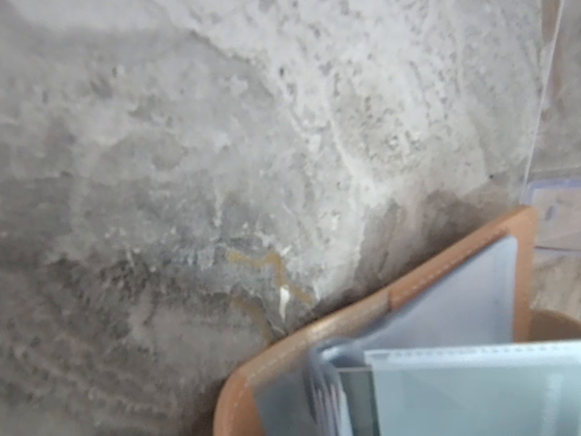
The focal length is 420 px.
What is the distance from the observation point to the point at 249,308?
0.294 ft

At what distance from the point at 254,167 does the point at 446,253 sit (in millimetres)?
70

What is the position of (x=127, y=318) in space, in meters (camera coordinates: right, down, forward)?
(-0.030, 0.017, 0.072)

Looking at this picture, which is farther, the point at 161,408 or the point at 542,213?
the point at 542,213

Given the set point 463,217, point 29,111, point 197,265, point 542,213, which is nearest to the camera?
point 29,111

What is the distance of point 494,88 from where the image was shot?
12.9 cm

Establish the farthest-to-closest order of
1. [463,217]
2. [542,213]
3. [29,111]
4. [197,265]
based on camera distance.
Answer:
[542,213]
[463,217]
[197,265]
[29,111]

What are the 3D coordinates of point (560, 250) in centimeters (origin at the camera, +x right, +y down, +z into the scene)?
(10.4, 1.3, 18.0)

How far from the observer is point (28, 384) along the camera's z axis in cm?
6.3

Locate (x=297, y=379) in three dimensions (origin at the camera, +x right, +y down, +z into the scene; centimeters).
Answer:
(0.1, 3.7, 10.1)

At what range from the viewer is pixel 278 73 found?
0.273ft

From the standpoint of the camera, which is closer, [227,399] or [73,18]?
[73,18]

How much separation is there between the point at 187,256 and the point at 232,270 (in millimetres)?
11

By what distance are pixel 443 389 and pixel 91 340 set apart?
0.08 meters

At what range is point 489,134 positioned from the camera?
13.2 cm

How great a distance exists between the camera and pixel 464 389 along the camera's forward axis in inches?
4.12

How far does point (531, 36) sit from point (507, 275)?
67 mm

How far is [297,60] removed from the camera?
85 millimetres

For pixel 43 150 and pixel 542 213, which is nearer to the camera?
pixel 43 150

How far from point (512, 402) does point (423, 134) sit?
0.07m

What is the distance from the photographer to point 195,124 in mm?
74

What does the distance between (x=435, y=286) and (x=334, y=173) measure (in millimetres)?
49

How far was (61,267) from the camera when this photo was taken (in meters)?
0.06
